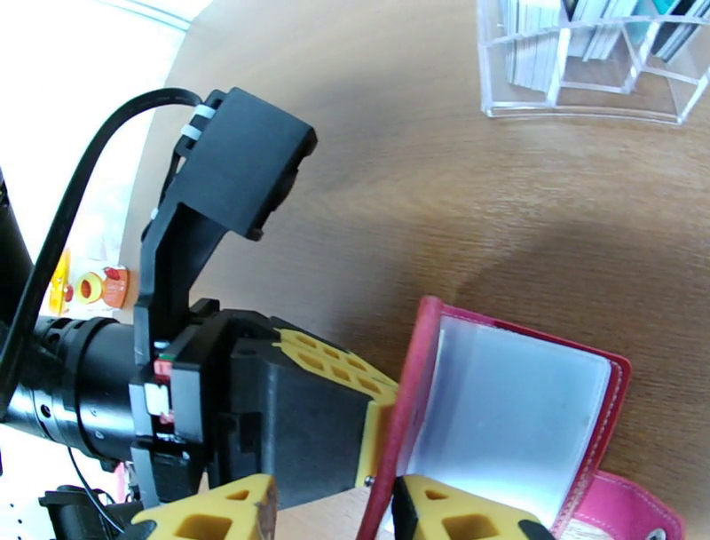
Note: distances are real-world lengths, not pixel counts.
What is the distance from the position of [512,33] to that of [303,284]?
164 millimetres

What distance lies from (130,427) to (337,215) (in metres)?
0.143

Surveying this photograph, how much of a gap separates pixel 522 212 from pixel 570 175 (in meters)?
0.026

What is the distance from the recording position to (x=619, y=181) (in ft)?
0.348

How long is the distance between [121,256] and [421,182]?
49.6cm

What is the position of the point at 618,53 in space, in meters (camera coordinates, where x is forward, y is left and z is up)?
(0.094, -0.112, 0.100)

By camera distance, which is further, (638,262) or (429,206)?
(429,206)

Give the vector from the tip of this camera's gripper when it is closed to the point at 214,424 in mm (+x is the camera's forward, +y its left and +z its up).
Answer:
(12, 43, 10)

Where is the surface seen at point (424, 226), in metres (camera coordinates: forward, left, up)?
(0.162, -0.033, 0.030)

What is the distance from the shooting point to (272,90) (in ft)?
0.836

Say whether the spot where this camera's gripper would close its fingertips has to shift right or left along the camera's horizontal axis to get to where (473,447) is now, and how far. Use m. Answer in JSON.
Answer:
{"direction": "right", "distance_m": 0.040}

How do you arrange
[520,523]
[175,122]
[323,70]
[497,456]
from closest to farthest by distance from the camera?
1. [520,523]
2. [497,456]
3. [323,70]
4. [175,122]

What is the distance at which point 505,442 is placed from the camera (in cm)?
11.0

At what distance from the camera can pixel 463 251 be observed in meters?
0.149

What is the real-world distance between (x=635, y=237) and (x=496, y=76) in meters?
0.095

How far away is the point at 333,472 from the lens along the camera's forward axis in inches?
4.47

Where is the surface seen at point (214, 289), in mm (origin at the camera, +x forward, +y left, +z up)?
(274, 104, 3)

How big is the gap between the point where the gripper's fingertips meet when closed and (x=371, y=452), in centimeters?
2.7

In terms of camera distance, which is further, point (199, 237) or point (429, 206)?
point (429, 206)

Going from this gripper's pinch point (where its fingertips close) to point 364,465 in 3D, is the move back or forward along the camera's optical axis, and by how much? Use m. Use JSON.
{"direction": "forward", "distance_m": 0.027}

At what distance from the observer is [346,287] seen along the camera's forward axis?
18.8 centimetres

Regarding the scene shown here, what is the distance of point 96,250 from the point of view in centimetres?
48.9

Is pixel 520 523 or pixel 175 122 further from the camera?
pixel 175 122

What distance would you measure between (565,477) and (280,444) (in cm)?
9.8

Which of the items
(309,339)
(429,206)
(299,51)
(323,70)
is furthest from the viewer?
(299,51)

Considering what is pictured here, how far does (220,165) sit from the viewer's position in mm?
101

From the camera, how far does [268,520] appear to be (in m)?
0.075
